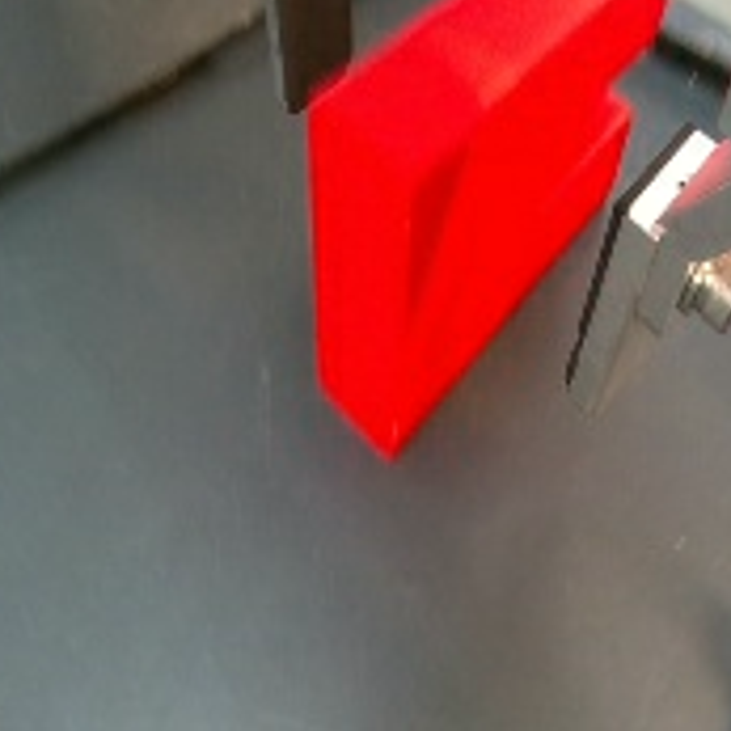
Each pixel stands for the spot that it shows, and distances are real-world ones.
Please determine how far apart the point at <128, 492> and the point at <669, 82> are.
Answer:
Looks like 20.5 cm.
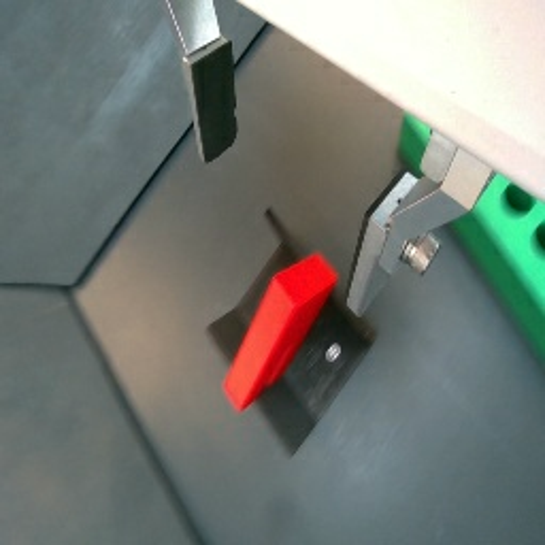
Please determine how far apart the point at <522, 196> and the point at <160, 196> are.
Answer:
Looks like 36.8 cm.
